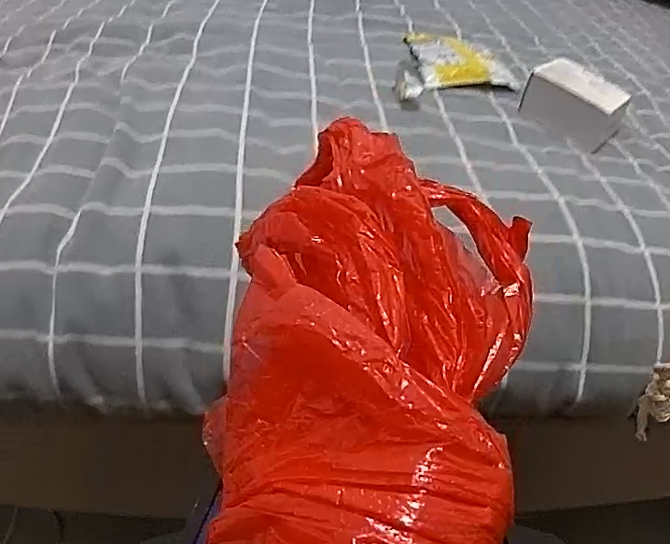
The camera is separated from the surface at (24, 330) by 26.6 cm.
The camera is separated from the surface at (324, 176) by 13.6 cm.
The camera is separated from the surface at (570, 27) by 67.0 cm.
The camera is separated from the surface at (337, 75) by 44.6 cm.
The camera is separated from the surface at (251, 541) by 7.5 cm.
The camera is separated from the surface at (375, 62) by 46.9 cm.
